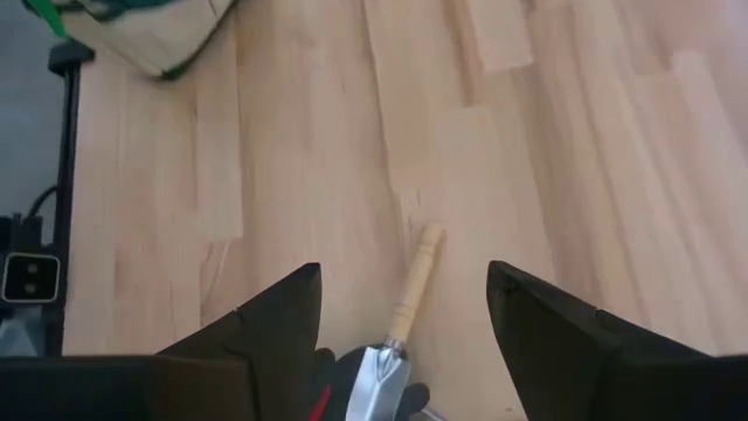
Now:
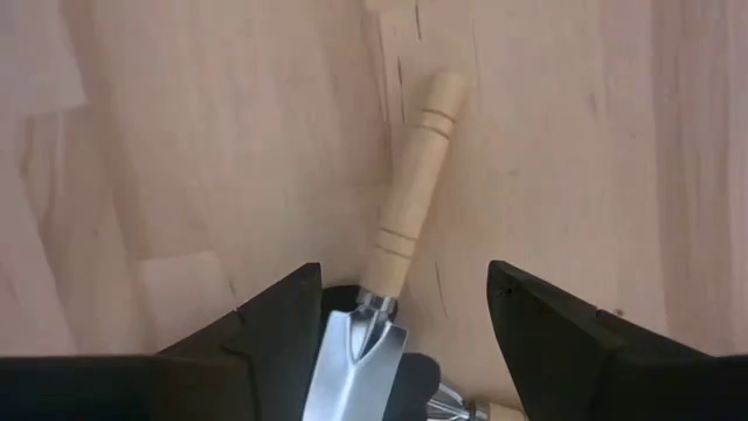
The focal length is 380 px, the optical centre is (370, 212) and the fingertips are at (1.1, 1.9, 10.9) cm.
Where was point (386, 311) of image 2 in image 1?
[398, 349]
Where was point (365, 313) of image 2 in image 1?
[386, 350]
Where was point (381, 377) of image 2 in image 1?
[395, 393]
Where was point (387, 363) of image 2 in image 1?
[398, 384]
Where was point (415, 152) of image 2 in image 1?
[416, 264]
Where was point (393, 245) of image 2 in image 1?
[402, 311]
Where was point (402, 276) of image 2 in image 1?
[407, 329]
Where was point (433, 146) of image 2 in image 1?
[425, 260]
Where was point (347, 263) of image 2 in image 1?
[380, 330]
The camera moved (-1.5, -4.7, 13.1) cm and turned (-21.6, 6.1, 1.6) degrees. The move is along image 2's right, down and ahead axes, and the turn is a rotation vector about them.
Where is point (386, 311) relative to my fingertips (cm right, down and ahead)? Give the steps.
Same point in image 1: (398, 349)
Lens distortion: small
With the camera's turn undone = (398, 349) rotated by (21.6, -6.1, -1.6) degrees = (358, 200)
Disparity in y = 200 - 311 = -111 px
Pixels from centre = 200 - 212 = -12 px
Depth = (focal length × move down - pixels from centre × move ahead) / disparity = (380 × (-4.7) - (-12) × 13.1) / (-111) = (-1786 - (-157.2)) / (-111) = -1628.8 / (-111) = 14.7 cm
Right of the camera = (x - centre x) × depth / focal length = (386 - 370) × 14.7 / 380 = 0.6 cm
Down from the camera = (y - centre y) × depth / focal length = (311 - 212) × 14.7 / 380 = 3.8 cm
From the fingertips = (right, down, depth) - fingertips = (0.6, 3.8, 14.7) - (1.1, 1.9, 10.9) = (-0.5, 1.9, 3.8) cm
Would the fingertips close on that exact spot? no
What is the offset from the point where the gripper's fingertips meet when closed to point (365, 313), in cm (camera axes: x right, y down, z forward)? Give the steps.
Same point in image 1: (386, 350)
Lens distortion: small
With the camera's turn undone = (386, 350) rotated by (21.6, -6.1, -1.6) degrees = (347, 201)
Disparity in y = 201 - 313 = -112 px
Pixels from centre = 201 - 212 = -11 px
Depth = (focal length × move down - pixels from centre × move ahead) / disparity = (380 × (-4.7) - (-11) × 13.1) / (-112) = (-1786 - (-144.1)) / (-112) = -1641.9 / (-112) = 14.7 cm
Right of the camera = (x - centre x) × depth / focal length = (365 - 370) × 14.7 / 380 = -0.2 cm
Down from the camera = (y - centre y) × depth / focal length = (313 - 212) × 14.7 / 380 = 3.9 cm
From the fingertips = (right, down, depth) - fingertips = (-0.2, 3.9, 14.7) - (1.1, 1.9, 10.9) = (-1.3, 2.0, 3.8) cm
Would the fingertips close on that exact spot? no
